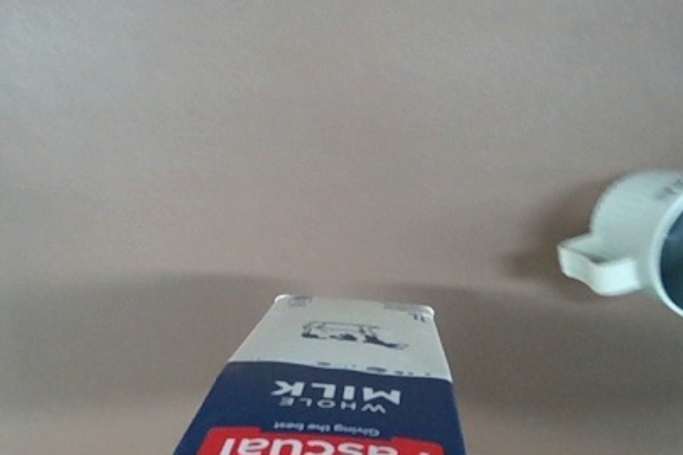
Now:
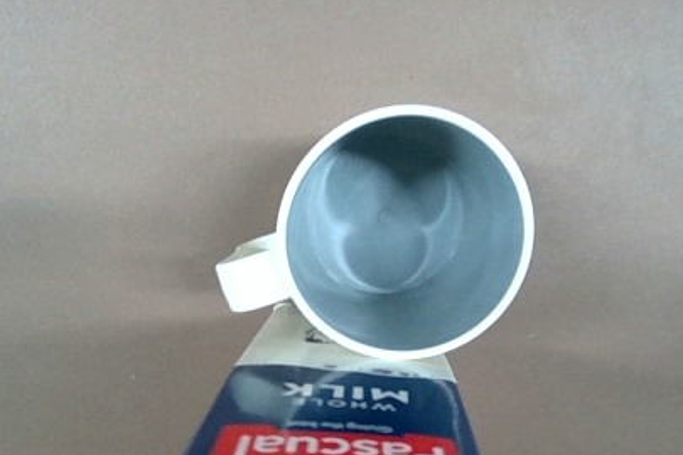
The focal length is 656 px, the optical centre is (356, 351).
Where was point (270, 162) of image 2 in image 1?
[575, 188]
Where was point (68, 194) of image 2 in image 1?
[438, 210]
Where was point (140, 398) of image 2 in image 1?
[468, 349]
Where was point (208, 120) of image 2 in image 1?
[538, 160]
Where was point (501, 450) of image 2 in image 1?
out of view
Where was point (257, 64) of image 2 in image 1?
[574, 123]
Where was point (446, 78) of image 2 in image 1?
out of view
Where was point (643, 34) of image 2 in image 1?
out of view
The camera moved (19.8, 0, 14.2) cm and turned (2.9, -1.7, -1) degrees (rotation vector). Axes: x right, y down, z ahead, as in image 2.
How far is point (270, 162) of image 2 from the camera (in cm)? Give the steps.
In image 1: (575, 188)
Lens distortion: small
Corrected for the turn = (575, 188) rotated by (-2.9, 1.7, 1) degrees = (597, 225)
Parallax in x = 597 - 270 = 327 px
Pixels from centre = 597 - 356 = 241 px
Depth = (focal length × move right - pixels from centre × move ahead) / parallax = (656 × 19.8 - 241 × 14.2) / 327 = (12988.8 - 3422.2) / 327 = 9566.6 / 327 = 29.3 cm
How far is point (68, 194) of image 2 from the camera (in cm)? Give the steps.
In image 1: (438, 210)
Lens distortion: small
Corrected for the turn = (438, 210) rotated by (-2.9, 1.7, 1) degrees = (459, 245)
Parallax in x = 459 - 68 = 391 px
Pixels from centre = 459 - 356 = 103 px
Depth = (focal length × move right - pixels from centre × move ahead) / parallax = (656 × 19.8 - 103 × 14.2) / 391 = (12988.8 - 1462.6) / 391 = 11526.2 / 391 = 29.5 cm
